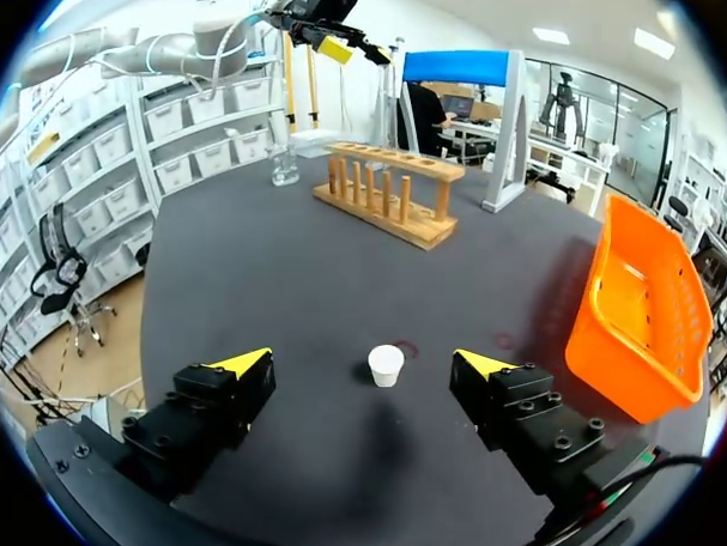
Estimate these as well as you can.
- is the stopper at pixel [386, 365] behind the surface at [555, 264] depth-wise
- no
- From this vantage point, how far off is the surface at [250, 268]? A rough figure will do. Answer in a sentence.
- From the lens, the surface at [250, 268] is about 0.27 metres away.
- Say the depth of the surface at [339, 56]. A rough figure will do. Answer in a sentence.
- From the viewpoint of this photo, the surface at [339, 56] is 0.22 metres away.
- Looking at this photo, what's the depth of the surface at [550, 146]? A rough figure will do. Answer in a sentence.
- The surface at [550, 146] sits 1.21 metres from the camera.
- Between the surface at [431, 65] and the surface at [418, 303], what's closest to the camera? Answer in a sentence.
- Between the surface at [418, 303] and the surface at [431, 65], the nearer to the camera turns out to be the surface at [418, 303].
